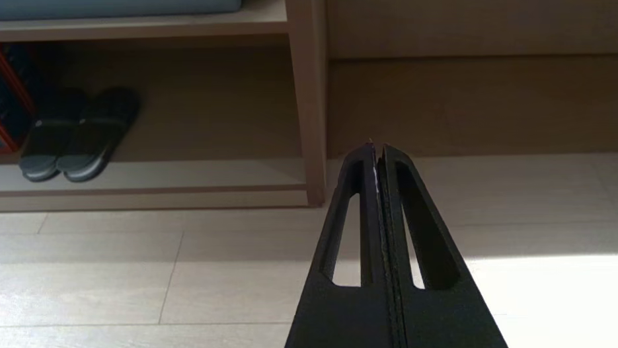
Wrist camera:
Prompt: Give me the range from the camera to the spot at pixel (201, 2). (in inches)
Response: 24.1 inches

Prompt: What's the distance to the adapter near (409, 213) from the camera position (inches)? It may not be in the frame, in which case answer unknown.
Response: unknown

